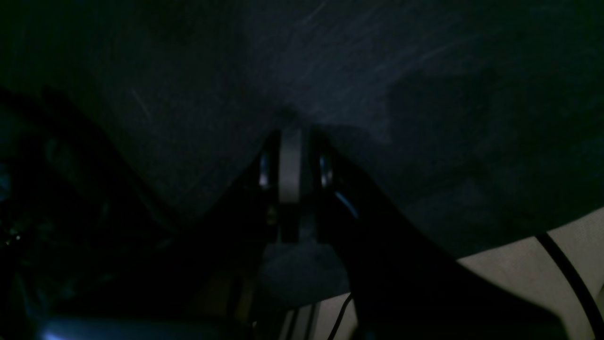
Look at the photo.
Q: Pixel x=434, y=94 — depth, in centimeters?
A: About 11.9 centimeters
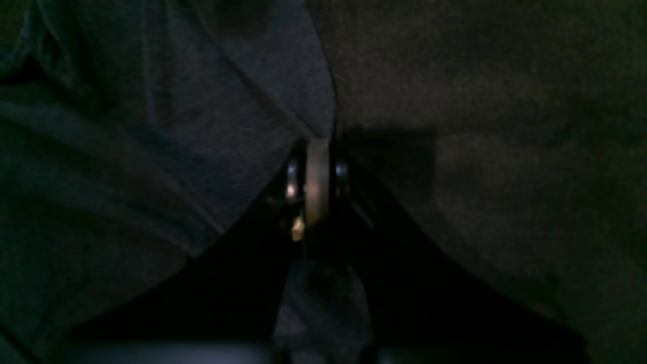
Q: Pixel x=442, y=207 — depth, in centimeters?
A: About 12.5 centimeters
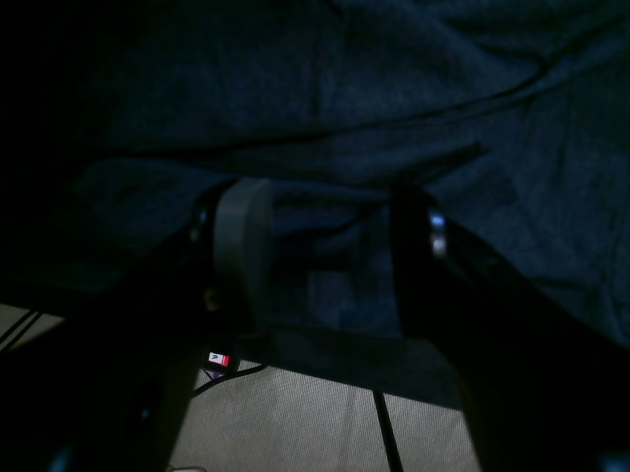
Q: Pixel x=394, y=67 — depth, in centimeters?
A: About 13.6 centimeters
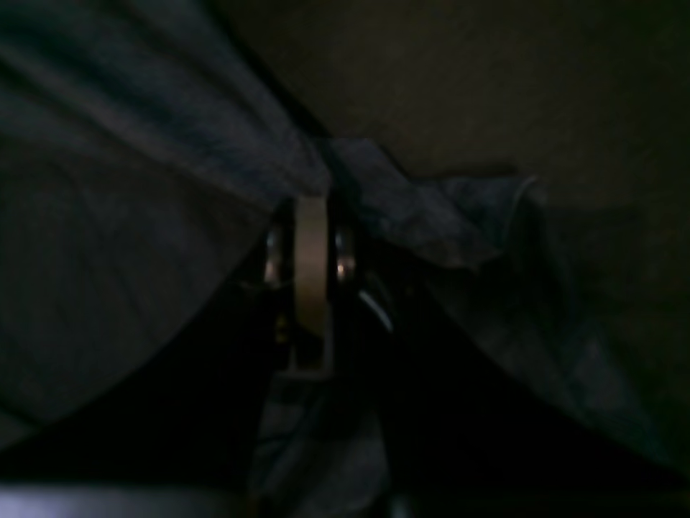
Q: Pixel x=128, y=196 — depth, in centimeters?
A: About 16.4 centimeters
